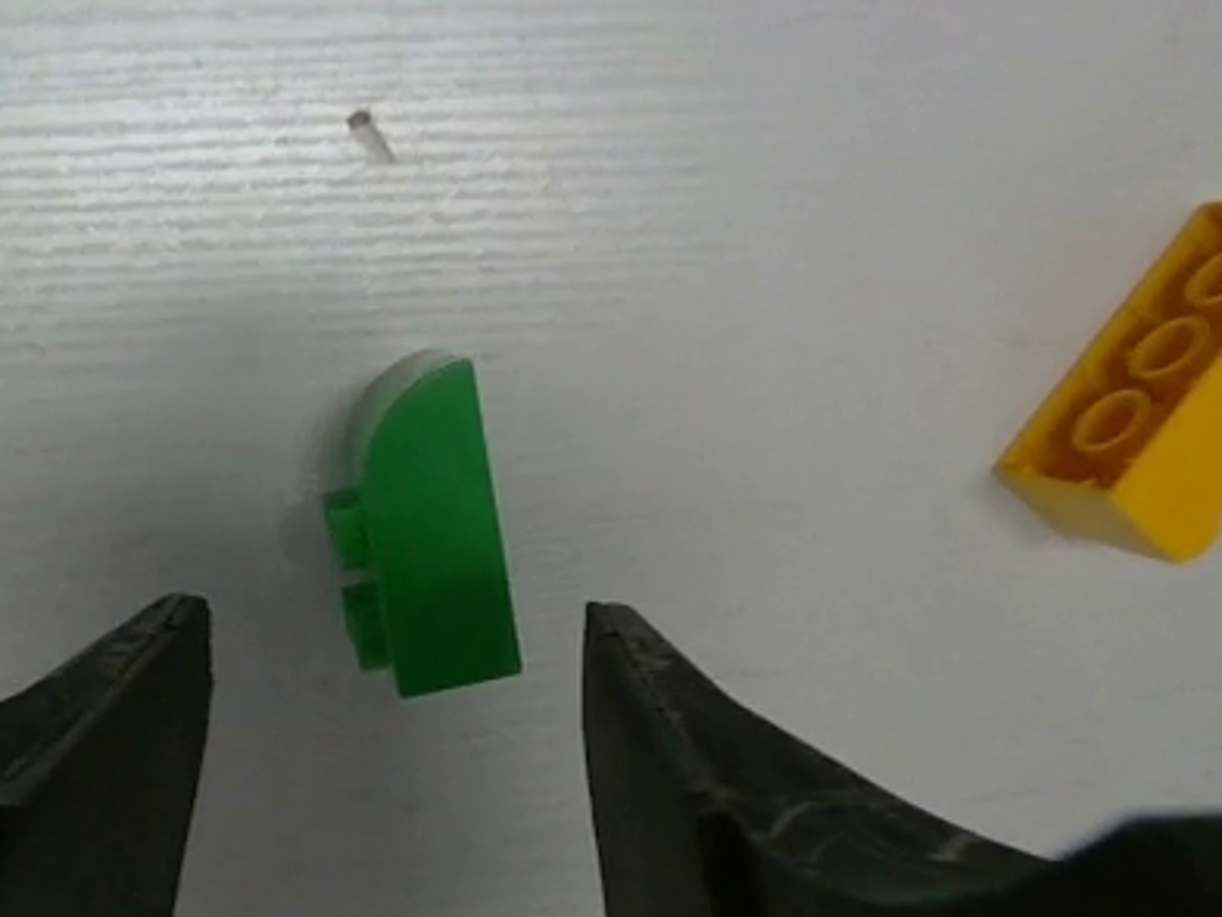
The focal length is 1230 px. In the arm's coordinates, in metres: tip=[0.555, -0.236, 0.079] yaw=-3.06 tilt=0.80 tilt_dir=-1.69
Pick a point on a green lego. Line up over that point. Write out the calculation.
Green lego: at (413, 525)
Where the gripper would land: (356, 581)
Offset right in the picture ≈ 0.008 m
Offset up in the picture ≈ 0.009 m
Picture right, in the arm's axes = (cos(yaw), sin(yaw)) = (cos(-3.06), sin(-3.06)) = (-0.997, -0.082)
Picture up, in the arm's axes = (-sin(yaw), cos(yaw)) = (0.082, -0.997)
Move = offset right × picture right + offset up × picture up = 0.008 × (-0.997, -0.082) + 0.009 × (0.082, -0.997) = (-0.007, -0.010) m
New position = tip + move = (0.555, -0.236) + (-0.007, -0.010) = (0.548, -0.246) m
Distance to move = √((-0.007)² + (-0.010)²) = 0.012 m
Lined up already (within 0.02 m)? 0.012 < 0.02, so yes
